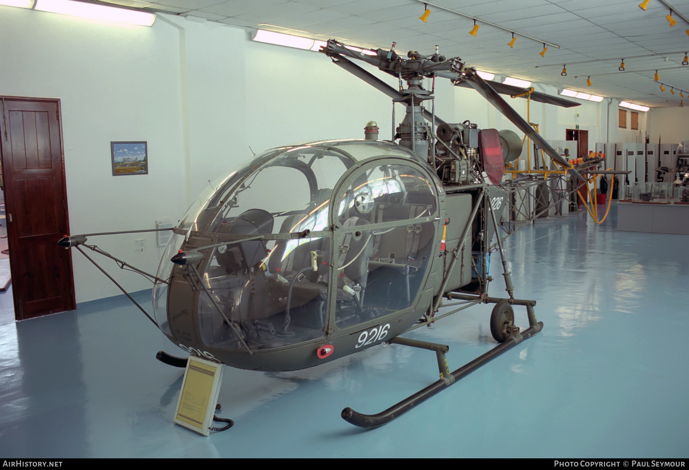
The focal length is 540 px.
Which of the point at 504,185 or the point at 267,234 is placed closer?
the point at 267,234

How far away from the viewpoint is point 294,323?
9.93 feet

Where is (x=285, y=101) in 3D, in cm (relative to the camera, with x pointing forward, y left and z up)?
(794, 86, 194)

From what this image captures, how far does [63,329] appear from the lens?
16.7 ft

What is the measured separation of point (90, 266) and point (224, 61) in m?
2.98

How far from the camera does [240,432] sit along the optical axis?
121 inches

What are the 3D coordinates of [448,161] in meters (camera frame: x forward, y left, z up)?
(4.34, -0.83, 0.58)

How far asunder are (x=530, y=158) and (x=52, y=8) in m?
10.9

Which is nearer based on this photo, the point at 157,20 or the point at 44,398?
the point at 44,398

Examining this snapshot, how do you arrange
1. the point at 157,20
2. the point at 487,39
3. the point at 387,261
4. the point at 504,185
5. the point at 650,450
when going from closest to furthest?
the point at 650,450 → the point at 387,261 → the point at 504,185 → the point at 157,20 → the point at 487,39

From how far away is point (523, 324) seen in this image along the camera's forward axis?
16.4 ft

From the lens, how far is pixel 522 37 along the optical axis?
8.09 meters

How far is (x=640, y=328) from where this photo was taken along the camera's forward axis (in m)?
4.81

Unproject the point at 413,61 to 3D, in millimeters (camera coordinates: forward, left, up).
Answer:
(3893, -496, 1246)

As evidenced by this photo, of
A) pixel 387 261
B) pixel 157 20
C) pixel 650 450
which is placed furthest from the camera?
pixel 157 20

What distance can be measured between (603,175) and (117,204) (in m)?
15.3

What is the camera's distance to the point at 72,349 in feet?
14.8

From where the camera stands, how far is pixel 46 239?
5.62 m

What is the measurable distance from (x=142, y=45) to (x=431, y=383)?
4.99m

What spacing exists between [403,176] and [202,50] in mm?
4119

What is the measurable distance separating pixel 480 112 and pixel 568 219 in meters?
3.40

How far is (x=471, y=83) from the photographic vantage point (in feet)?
13.7

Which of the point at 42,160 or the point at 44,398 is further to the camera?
the point at 42,160
